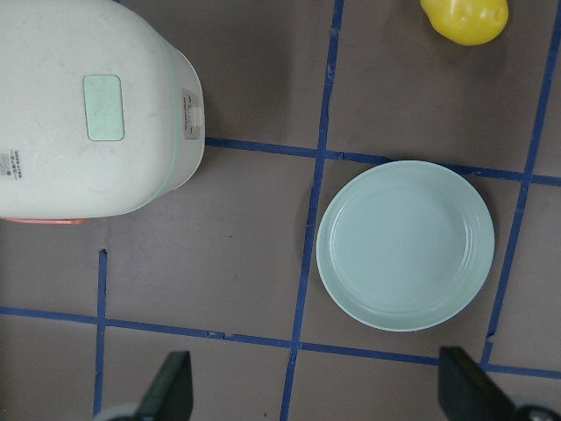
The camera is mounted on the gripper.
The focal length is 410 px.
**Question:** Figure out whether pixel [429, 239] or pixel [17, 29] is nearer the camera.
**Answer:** pixel [17, 29]

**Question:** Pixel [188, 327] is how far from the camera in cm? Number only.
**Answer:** 51.3

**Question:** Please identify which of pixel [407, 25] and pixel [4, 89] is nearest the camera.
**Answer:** pixel [4, 89]

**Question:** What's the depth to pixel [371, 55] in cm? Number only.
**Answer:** 44.9

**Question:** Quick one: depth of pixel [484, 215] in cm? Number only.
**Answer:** 45.8

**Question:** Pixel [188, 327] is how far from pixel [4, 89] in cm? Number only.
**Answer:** 33.9

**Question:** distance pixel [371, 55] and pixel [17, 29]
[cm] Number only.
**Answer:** 33.1

